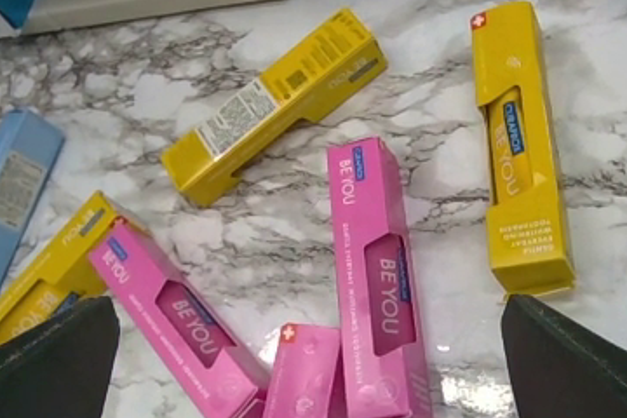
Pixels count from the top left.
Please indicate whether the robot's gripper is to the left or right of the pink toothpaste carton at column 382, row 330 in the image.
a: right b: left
b

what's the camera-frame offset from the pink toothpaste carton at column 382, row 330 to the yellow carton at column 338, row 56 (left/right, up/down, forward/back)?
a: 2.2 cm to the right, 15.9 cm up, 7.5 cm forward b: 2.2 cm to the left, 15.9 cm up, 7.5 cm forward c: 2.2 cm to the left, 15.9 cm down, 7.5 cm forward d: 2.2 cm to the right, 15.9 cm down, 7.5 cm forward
b

